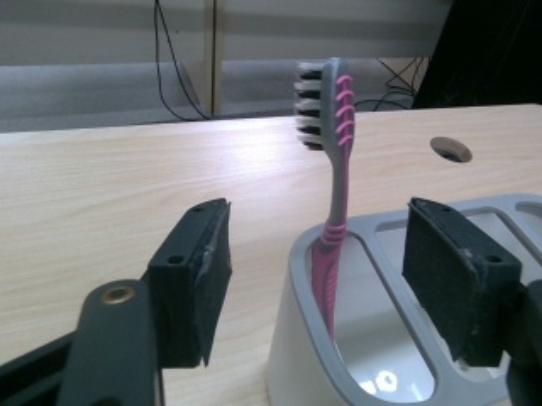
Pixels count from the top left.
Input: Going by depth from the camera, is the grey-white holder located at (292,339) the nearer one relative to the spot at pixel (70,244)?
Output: yep
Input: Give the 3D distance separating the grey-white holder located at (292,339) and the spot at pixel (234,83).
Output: 161.4 centimetres
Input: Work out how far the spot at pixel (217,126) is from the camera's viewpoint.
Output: 39.0 centimetres
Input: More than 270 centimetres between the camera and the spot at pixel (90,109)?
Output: nope
